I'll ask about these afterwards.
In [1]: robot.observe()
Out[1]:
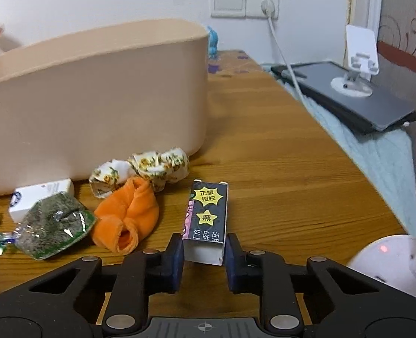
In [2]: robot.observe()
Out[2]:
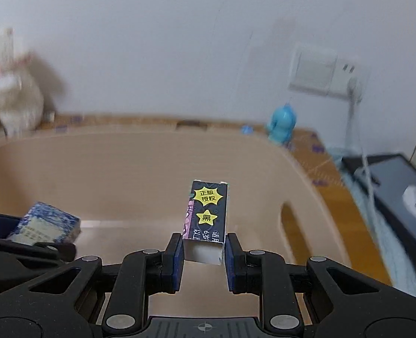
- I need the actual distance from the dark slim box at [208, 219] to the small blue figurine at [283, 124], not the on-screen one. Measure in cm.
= 37
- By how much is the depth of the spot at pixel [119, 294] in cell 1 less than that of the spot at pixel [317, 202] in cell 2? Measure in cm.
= 12
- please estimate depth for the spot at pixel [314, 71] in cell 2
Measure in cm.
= 49
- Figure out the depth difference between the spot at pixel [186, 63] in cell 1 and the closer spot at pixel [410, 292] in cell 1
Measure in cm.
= 9
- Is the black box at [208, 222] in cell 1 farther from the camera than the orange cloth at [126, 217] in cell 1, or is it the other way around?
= orange cloth
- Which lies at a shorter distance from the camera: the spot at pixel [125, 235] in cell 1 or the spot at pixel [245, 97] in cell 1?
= spot at pixel [125, 235] in cell 1
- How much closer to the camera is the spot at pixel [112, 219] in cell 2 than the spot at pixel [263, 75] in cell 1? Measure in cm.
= 18
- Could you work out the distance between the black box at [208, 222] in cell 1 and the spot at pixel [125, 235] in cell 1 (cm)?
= 7
